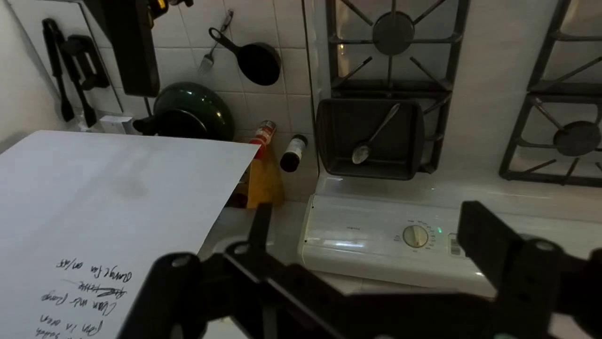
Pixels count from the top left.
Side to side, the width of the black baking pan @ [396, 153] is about 10 inches.
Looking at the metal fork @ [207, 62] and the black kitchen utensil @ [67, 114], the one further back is the black kitchen utensil.
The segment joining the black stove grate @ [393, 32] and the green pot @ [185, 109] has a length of 20 inches.
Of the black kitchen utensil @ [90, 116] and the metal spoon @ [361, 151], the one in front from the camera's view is the metal spoon.
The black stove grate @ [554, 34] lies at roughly 25 inches from the camera.
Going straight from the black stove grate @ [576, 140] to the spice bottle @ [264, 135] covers 27 inches.
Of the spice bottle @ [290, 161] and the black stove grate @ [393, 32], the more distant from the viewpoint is the spice bottle.
